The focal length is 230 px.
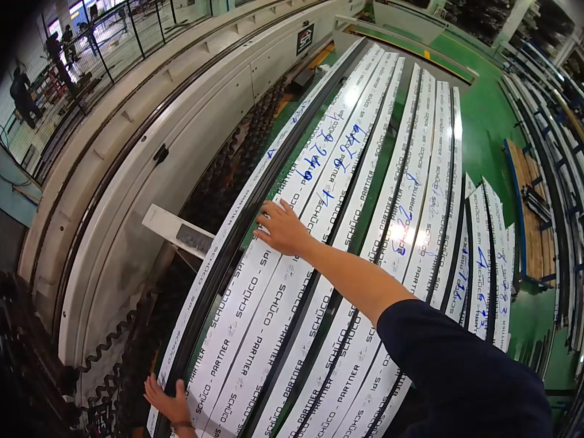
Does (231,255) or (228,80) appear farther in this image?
(228,80)

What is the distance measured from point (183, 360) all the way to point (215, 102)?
3.787ft

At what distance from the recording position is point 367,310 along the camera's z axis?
0.330 meters

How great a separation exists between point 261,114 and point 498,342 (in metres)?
2.019

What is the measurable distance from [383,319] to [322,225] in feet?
1.205

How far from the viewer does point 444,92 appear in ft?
3.131

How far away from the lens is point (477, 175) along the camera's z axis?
1.985 m

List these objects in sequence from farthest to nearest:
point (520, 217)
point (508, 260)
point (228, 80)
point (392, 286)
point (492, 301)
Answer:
point (520, 217), point (228, 80), point (508, 260), point (492, 301), point (392, 286)

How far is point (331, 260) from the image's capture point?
431mm

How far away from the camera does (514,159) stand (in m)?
1.679

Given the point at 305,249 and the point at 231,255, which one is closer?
the point at 305,249

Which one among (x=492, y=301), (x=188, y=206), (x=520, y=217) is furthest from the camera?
(x=520, y=217)

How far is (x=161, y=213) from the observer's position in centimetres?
69.4

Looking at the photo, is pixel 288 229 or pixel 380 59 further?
pixel 380 59

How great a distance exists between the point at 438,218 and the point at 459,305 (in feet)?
0.968

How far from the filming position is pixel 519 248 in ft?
4.566

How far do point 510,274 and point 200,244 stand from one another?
3.613ft

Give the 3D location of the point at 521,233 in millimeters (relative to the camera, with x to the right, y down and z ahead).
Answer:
(2362, 151, 1410)

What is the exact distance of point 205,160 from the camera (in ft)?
3.970

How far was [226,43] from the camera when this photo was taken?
1.477 m

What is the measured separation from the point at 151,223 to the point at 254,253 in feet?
1.342

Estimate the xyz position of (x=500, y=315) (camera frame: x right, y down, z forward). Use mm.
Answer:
(672, 324, 441)

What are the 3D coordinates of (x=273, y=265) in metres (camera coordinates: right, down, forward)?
(-0.050, 0.120, 0.572)
